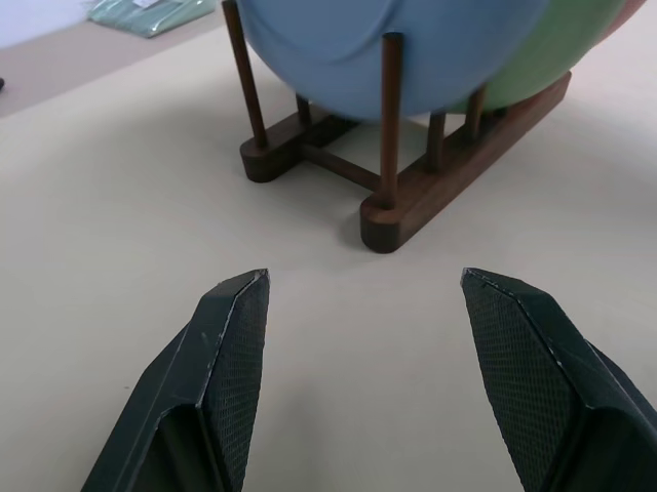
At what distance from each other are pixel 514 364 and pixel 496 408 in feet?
0.051

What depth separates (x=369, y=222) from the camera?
0.193 metres

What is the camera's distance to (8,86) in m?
0.402

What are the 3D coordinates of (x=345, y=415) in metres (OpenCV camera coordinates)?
(0.005, 0.052, 0.123)

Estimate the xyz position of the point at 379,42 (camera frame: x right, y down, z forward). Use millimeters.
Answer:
(19, -77, 151)

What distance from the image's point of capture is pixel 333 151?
269 mm

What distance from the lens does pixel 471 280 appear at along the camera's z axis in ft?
0.325

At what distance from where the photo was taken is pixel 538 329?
0.226 ft

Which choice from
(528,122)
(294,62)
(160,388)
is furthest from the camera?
(528,122)

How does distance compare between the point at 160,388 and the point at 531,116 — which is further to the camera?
the point at 531,116

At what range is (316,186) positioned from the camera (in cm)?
24.2

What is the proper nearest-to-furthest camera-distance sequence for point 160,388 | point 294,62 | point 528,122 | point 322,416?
point 160,388
point 322,416
point 294,62
point 528,122

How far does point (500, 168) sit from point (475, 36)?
0.388 ft

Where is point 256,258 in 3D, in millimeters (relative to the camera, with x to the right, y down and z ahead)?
(-36, 6, 202)

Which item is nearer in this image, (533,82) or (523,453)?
(523,453)

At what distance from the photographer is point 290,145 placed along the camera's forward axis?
248 mm

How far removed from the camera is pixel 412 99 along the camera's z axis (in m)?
0.165

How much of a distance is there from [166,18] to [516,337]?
0.541 meters

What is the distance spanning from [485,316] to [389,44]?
10.4 centimetres

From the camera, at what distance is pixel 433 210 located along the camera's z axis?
21.3 centimetres

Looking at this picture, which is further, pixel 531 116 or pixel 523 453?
pixel 531 116

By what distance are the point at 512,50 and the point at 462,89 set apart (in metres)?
0.021

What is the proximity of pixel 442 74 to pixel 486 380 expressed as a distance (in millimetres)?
114
